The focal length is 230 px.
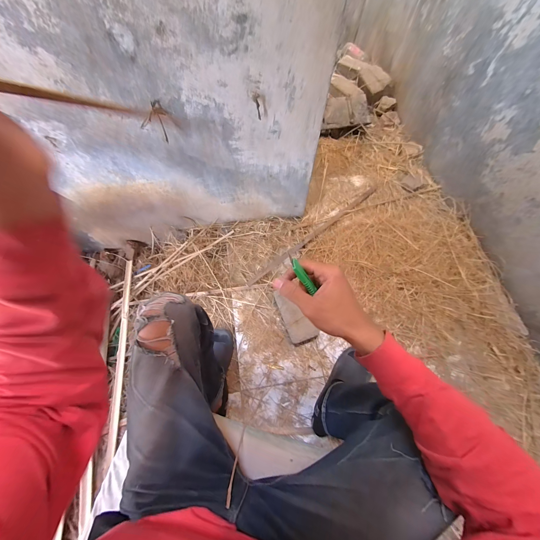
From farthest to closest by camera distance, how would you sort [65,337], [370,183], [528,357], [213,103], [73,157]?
1. [370,183]
2. [528,357]
3. [73,157]
4. [213,103]
5. [65,337]

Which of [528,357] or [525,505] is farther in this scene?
[528,357]

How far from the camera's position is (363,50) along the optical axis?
151.0cm

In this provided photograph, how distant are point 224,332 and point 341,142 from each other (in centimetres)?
115.4

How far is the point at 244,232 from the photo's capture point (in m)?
1.02

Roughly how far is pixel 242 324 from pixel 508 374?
0.95m

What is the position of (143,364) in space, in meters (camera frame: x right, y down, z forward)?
(-0.221, 0.165, 0.405)

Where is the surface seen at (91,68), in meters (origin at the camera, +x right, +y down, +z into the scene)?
(-0.363, -0.409, 0.471)

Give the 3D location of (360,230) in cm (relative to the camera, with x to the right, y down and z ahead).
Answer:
(40.2, -17.8, 103.5)

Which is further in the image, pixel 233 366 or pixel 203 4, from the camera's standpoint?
pixel 233 366

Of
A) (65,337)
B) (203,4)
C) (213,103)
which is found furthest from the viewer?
(213,103)

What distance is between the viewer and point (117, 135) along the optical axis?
59.2 cm

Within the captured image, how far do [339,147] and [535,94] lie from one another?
0.70 metres

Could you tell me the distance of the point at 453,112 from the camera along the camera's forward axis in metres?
1.02

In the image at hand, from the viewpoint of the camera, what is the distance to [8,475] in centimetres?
19.6

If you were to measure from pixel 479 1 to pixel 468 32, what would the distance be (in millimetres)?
79

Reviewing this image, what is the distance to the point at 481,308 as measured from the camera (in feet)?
2.94

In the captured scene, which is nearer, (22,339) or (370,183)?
(22,339)

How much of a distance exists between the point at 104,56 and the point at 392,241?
1.05 m

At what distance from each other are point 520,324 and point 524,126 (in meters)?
0.69

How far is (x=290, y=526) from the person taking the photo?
37.1 centimetres

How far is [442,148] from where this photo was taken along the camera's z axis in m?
1.09

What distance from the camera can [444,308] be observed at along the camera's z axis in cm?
88.3
